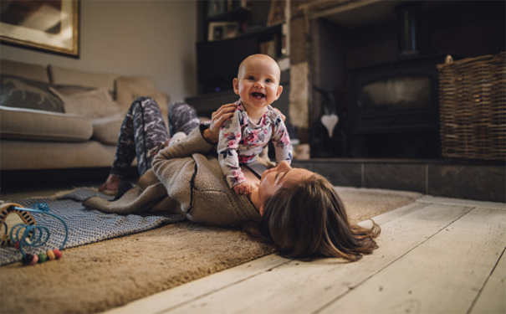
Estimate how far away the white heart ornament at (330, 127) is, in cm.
255.5
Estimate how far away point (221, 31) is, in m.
3.809
